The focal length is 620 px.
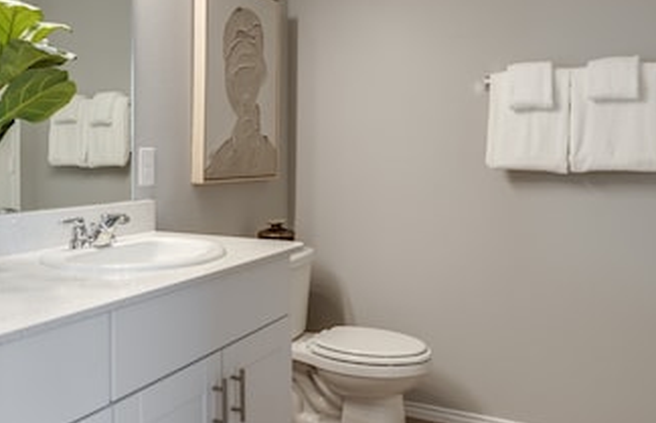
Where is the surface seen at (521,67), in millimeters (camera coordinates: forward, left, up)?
(2460, -710, 550)

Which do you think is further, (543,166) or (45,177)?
(543,166)

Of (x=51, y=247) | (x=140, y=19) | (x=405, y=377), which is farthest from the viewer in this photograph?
(x=405, y=377)

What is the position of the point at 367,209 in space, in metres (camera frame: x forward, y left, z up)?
(2.83, -0.16, 0.02)

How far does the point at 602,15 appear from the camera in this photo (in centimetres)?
245

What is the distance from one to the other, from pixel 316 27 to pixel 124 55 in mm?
1222

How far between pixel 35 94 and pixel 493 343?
82.3 inches

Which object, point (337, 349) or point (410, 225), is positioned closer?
point (337, 349)

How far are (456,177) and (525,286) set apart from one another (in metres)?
0.50

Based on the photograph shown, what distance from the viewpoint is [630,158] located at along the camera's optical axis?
234 centimetres

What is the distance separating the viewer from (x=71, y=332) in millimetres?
1034

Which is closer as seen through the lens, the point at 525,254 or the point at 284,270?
the point at 284,270

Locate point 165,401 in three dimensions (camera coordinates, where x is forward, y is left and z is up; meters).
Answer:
(1.30, 0.35, -0.40)

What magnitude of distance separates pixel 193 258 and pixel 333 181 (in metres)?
1.44

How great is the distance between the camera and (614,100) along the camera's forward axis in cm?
235

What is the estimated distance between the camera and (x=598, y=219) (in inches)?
99.4

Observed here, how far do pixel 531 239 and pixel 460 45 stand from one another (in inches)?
32.6

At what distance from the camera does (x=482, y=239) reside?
268 centimetres

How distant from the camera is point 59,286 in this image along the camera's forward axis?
120 centimetres

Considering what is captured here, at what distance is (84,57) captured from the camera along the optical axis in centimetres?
174

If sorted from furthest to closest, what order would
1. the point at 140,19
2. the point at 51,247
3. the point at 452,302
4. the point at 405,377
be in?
the point at 452,302, the point at 405,377, the point at 140,19, the point at 51,247

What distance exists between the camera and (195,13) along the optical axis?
2.18 m

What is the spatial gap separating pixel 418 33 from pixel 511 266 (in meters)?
1.03
